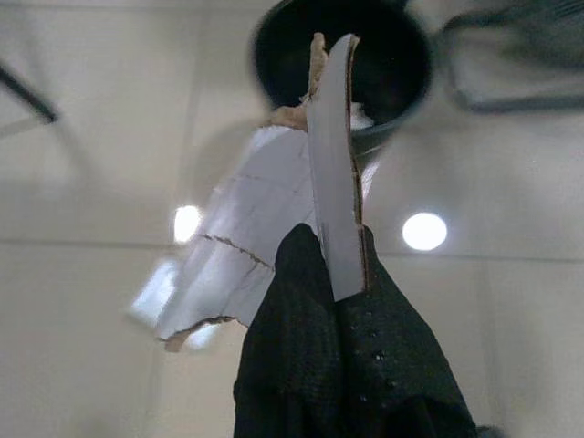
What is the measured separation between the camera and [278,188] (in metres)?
0.163

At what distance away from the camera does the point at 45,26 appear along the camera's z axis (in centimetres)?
80.2

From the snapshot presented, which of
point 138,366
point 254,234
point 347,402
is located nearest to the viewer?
point 347,402

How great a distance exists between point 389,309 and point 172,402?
613 mm

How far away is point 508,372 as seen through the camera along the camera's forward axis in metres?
0.604

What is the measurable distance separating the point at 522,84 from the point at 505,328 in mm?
550

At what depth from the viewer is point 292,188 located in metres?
0.161

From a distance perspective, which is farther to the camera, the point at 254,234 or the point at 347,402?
the point at 254,234

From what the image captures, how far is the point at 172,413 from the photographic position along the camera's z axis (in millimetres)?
565

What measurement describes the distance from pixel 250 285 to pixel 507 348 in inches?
24.87

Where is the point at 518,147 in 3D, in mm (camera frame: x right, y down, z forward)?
(480, -147, 787)

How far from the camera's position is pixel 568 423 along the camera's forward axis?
58.3 centimetres

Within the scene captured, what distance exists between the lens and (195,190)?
0.686 m

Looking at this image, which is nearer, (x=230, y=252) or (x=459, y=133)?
(x=230, y=252)

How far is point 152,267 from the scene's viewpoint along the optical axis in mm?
639

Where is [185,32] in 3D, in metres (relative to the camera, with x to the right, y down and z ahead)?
(-0.241, -0.403, 0.806)
